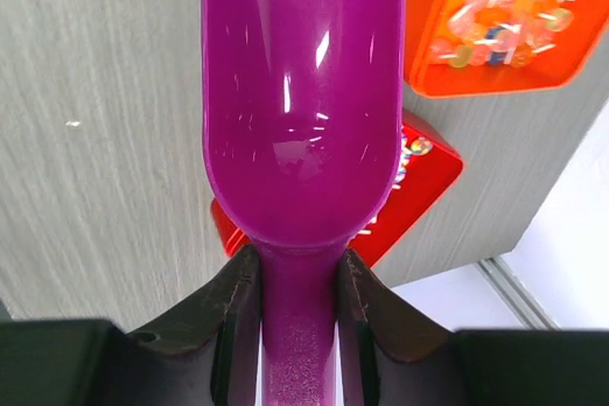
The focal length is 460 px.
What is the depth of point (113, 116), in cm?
32.9
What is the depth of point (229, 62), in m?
0.132
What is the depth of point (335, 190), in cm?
13.2
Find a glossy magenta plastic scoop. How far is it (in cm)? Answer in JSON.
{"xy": [303, 5], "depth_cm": 12.8}
